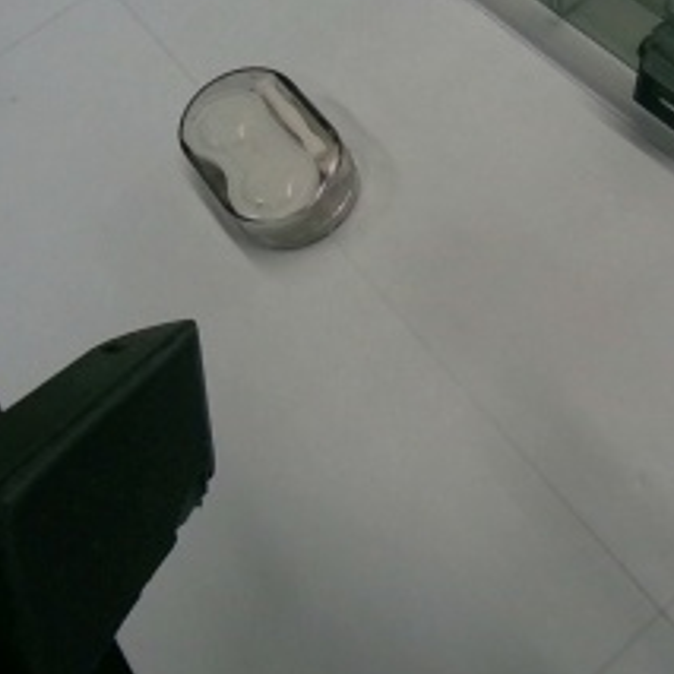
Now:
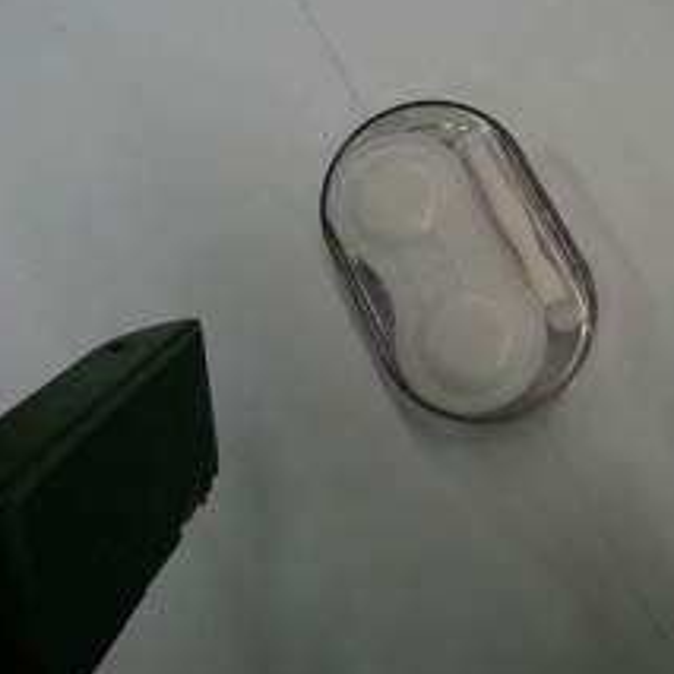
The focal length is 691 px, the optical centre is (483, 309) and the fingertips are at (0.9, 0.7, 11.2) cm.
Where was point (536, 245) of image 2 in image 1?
[308, 130]
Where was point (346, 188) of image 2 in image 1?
[194, 124]
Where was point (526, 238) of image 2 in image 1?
[302, 129]
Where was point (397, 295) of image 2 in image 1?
[228, 172]
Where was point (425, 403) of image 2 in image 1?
[249, 219]
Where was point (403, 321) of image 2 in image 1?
[232, 181]
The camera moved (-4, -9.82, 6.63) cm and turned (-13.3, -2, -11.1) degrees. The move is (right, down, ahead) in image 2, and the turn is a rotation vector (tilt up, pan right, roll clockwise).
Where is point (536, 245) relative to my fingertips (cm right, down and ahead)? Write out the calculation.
Match in image 1: (308, 130)
Lens distortion: small
With the camera's turn undone = (308, 130) rotated by (13.3, 2, 11.1) degrees = (375, -85)
Disparity in y = -85 − 245 = -330 px
Pixels from centre = -85 − 309 = -394 px
Depth = (focal length × move down − pixels from centre × move ahead) ÷ disparity = (691 × (-9.82) − (-394) × 6.63) ÷ (-330) = (-6785.62 − (-2612.22)) ÷ (-330) = -4173.4 ÷ (-330) = 12.6 cm
Right of the camera = (x − centre x) × depth ÷ focal length = (536 − 483) × 12.6 ÷ 691 = 1.0 cm
Down from the camera = (y − centre y) × depth ÷ focal length = (245 − 309) × 12.6 ÷ 691 = -1.2 cm
Offset = (right, down, depth) − fingertips = (1.0, -1.2, 12.6) − (0.9, 0.7, 11.2) = (0.1, -1.9, 1.4) cm
Between the fingers? no
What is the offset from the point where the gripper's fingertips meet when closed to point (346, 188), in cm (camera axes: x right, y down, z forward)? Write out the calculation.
Match in image 1: (194, 124)
Lens distortion: small
With the camera's turn undone = (194, 124) rotated by (13.3, 2, 11.1) degrees = (254, -115)
Disparity in y = -115 − 188 = -303 px
Pixels from centre = -115 − 309 = -424 px
Depth = (focal length × move down − pixels from centre × move ahead) ÷ disparity = (691 × (-9.82) − (-424) × 6.63) ÷ (-303) = (-6785.62 − (-2811.12)) ÷ (-303) = -3974.5 ÷ (-303) = 13.1 cm
Right of the camera = (x − centre x) × depth ÷ focal length = (346 − 483) × 13.1 ÷ 691 = -2.6 cm
Down from the camera = (y − centre y) × depth ÷ focal length = (188 − 309) × 13.1 ÷ 691 = -2.3 cm
Offset = (right, down, depth) − fingertips = (-2.6, -2.3, 13.1) − (0.9, 0.7, 11.2) = (-3.5, -3.0, 1.9) cm
Between the fingers? no
